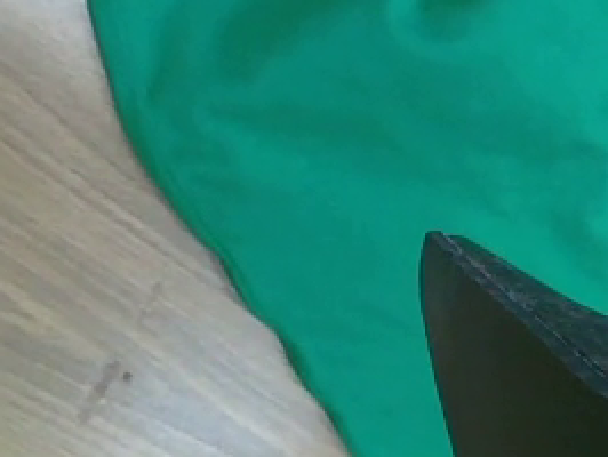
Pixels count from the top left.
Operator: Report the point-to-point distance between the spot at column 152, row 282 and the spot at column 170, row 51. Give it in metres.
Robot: 0.072m.
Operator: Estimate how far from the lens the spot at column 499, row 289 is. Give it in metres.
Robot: 0.119m.
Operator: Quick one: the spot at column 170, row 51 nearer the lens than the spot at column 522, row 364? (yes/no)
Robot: No.
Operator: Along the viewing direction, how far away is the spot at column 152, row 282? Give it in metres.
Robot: 0.280m.
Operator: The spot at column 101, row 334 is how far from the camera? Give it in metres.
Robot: 0.279m.
